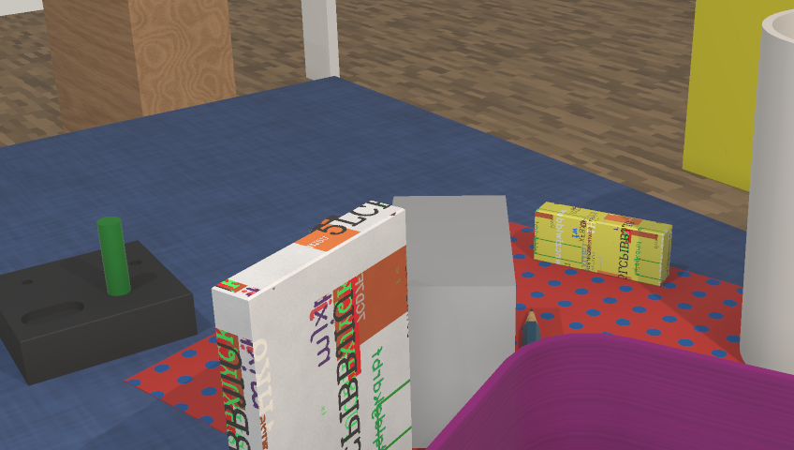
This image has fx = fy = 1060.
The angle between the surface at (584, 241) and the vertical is 0 degrees.
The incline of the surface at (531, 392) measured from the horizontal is 90 degrees.
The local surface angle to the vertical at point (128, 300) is 90 degrees.
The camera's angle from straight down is 67 degrees.
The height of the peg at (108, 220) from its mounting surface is 4 centimetres.
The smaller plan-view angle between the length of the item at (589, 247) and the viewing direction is 58 degrees.
